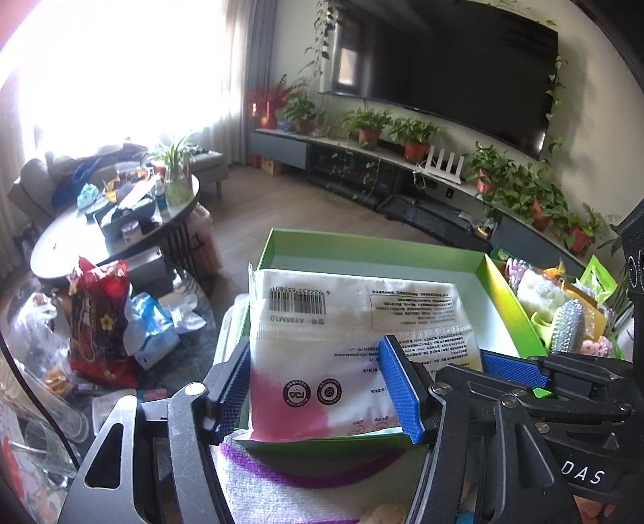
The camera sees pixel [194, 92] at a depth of 152.4 centimeters.
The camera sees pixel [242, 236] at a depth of 131.1 centimeters.
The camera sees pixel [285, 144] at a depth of 175.1 centimeters.
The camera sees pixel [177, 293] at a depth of 50.2 centimeters.
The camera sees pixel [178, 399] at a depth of 6.5 centimeters.
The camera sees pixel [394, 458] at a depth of 15.4 centimeters.
